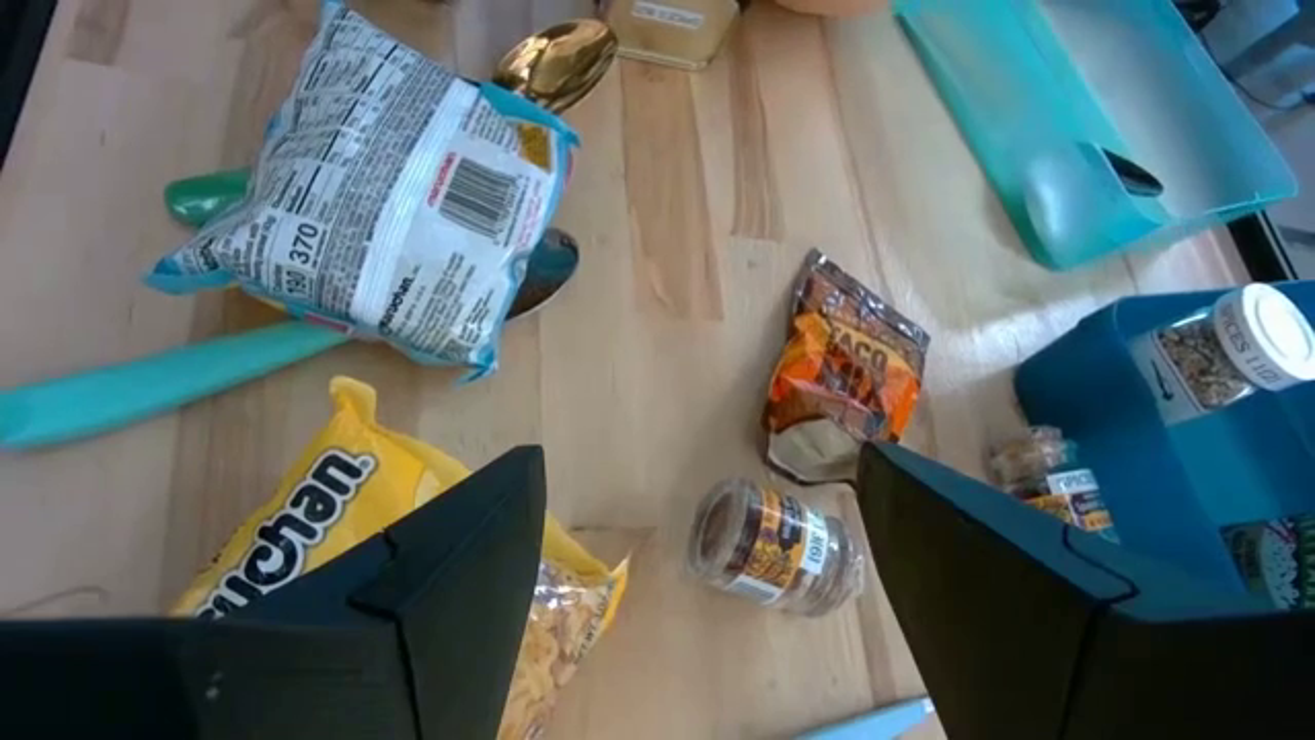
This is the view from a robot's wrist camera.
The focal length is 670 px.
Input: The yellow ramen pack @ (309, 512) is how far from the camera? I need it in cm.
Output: roughly 18.4 centimeters
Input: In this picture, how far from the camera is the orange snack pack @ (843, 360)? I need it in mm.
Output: roughly 304 millimeters
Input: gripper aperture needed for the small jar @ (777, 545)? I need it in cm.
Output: roughly 4.0 centimeters
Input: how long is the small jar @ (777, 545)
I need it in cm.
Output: roughly 6.6 centimeters
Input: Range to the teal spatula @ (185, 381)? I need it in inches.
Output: roughly 8.5 inches
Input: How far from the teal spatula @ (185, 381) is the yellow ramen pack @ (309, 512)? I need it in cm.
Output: roughly 7.4 centimeters
